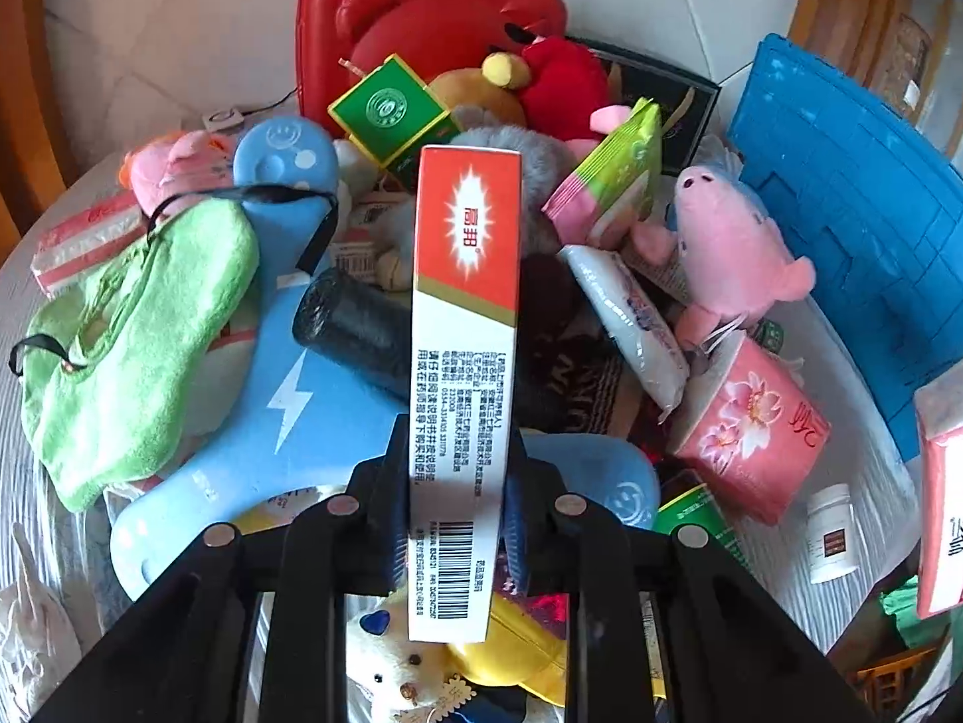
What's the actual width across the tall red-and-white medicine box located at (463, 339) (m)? 0.022 meters
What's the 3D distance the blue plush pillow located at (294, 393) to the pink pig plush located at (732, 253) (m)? 0.247 meters
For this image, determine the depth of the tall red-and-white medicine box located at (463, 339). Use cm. 8.6 centimeters
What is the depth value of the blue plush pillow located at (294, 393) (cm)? 15.3 centimeters
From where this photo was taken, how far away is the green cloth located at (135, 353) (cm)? 13.9 centimeters
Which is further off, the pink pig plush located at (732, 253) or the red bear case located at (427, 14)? the red bear case
